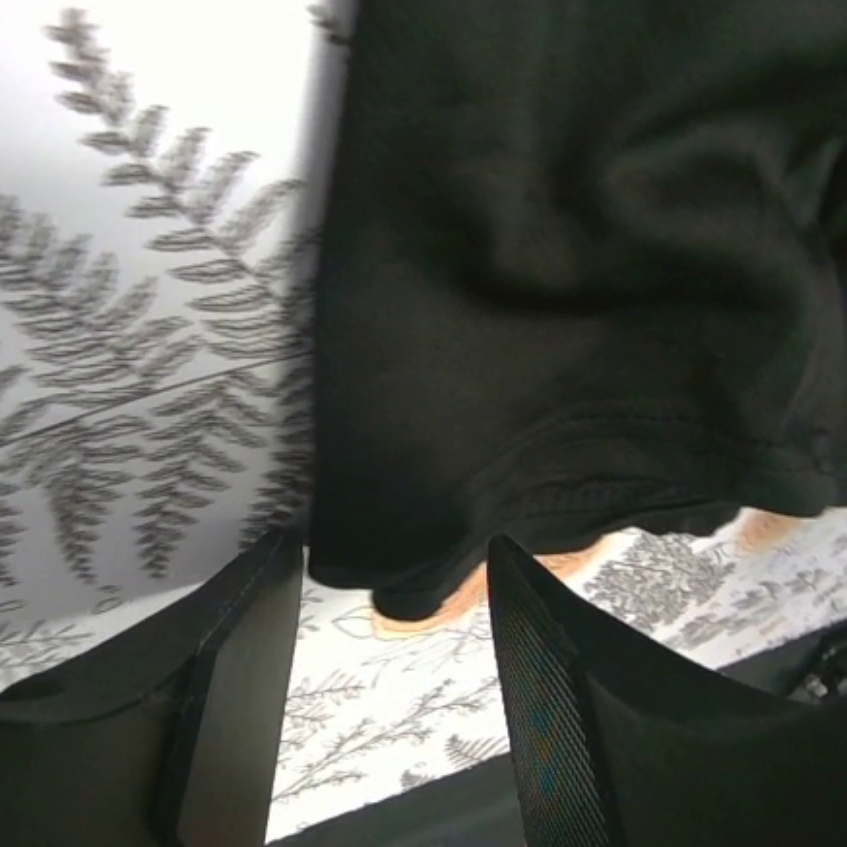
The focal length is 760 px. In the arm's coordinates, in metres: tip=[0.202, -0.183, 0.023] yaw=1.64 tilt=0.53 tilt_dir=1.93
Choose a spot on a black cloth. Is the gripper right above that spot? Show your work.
Black cloth: at (673, 262)
Spot straight below the gripper: (386, 544)
Offset right in the image ~ 0.053 m
Offset up in the image ~ 0.050 m
Image right, in the arm's axes = (cos(yaw), sin(yaw)) = (cos(1.64), sin(1.64)) = (-0.069, 0.998)
Image up, in the arm's axes = (-sin(yaw), cos(yaw)) = (-0.998, -0.069)
Move = offset right * image right + offset up * image up = 0.053 * (-0.069, 0.998) + 0.050 * (-0.998, -0.069) = (-0.054, 0.049) m
Target = tip + move = (0.202, -0.183) + (-0.054, 0.049) = (0.148, -0.134) m
Distance to move = sqrt((-0.054)**2 + 0.049**2) = 0.073 m
Lined up (within 0.02 m)? 0.073 >= 0.02, so no
